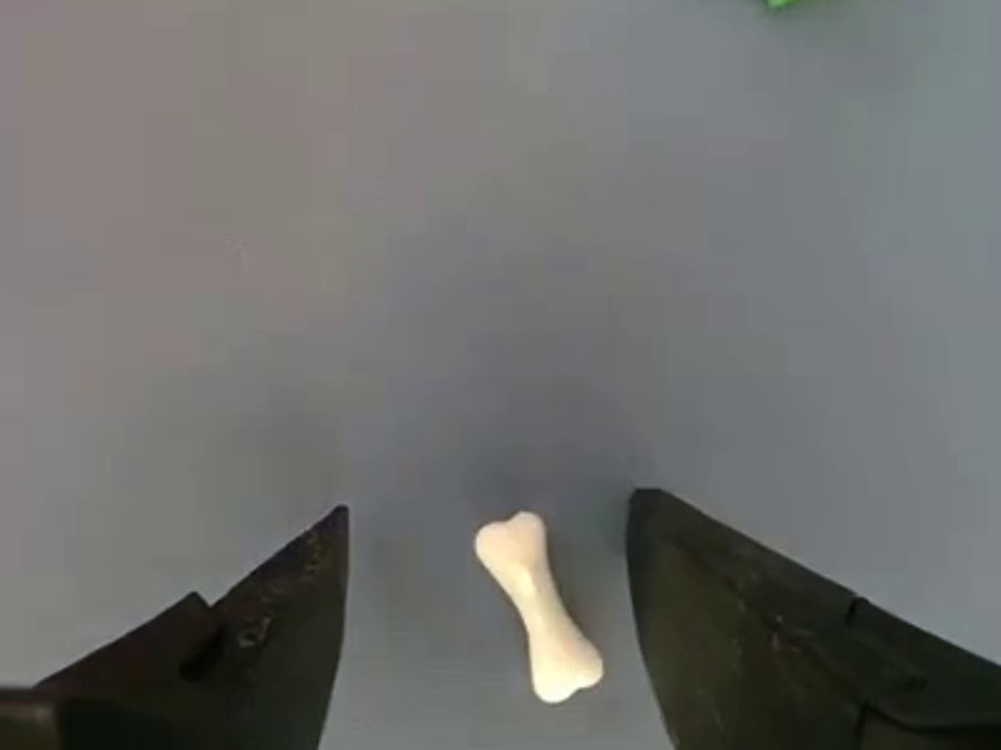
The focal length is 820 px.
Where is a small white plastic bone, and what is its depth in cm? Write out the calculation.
Location: (538, 608)
Edge pixels: (502, 520), (575, 694)
Apparent span = √((575 - 502)² + (694 - 520)²) = 189 px
True span ≈ 2.5 cm
Depth = focal length · true span / apparent span = 820 · 2.5 / 189 = 10.8 cm
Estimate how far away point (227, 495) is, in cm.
11.1
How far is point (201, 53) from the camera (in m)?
0.108
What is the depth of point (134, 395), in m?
0.111
